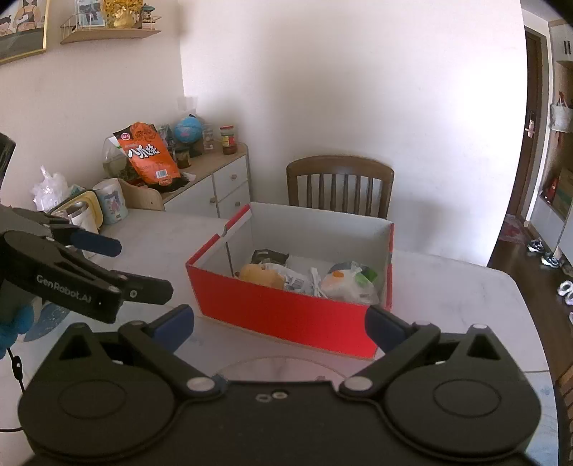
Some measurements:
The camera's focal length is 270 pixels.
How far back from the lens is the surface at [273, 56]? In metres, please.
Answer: Its depth is about 0.938m.
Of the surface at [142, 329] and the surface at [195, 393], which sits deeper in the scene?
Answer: The surface at [142, 329] lies farther out.
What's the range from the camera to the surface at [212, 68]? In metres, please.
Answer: It's about 1.046m away.
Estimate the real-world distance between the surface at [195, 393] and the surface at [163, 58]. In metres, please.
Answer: It comes to 1.395m.
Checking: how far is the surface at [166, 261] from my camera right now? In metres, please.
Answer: Roughly 0.550m from the viewpoint.
